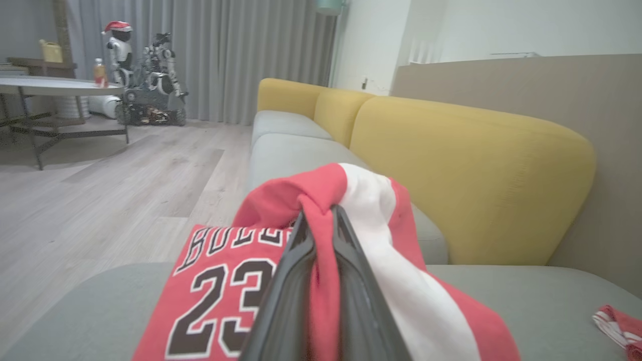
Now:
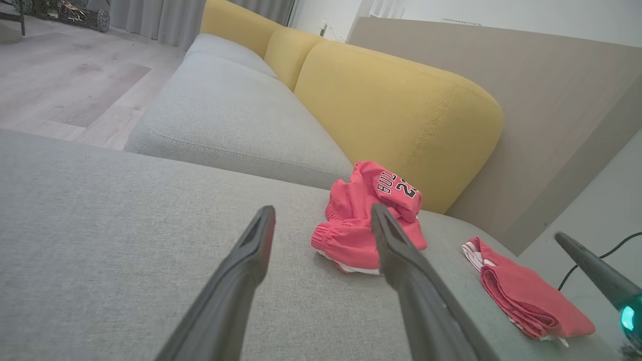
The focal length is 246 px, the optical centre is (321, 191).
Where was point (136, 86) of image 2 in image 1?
[216, 169]
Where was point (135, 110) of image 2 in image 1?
[220, 192]
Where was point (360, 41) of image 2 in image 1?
[405, 90]
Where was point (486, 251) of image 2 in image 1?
[624, 321]
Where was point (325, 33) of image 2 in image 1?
[366, 86]
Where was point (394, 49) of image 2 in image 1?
[444, 91]
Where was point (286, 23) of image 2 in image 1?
[326, 83]
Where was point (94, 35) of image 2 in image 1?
[176, 130]
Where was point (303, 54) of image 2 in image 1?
[353, 113]
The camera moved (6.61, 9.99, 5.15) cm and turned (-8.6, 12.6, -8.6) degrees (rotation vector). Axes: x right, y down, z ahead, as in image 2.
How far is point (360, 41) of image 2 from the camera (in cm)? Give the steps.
Match in image 1: (405, 90)
Lens distortion: small
Corrected for the turn = (405, 90) rotated by (8.6, -12.6, 8.6) degrees = (369, 61)
Disparity in y = 61 - 41 = 20 px
Pixels from centre = 61 - 191 = -130 px
Depth = (focal length * move down - pixels from centre * move ahead) / disparity = (246 * 9.99 - (-130) * 5.15) / 20 = (2457.54 - (-669.5)) / 20 = 3127.04 / 20 = 156.4 cm
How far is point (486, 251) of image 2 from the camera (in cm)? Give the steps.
Match in image 1: (624, 321)
Lens distortion: too large to triangulate
Depth ~ 41.7 cm
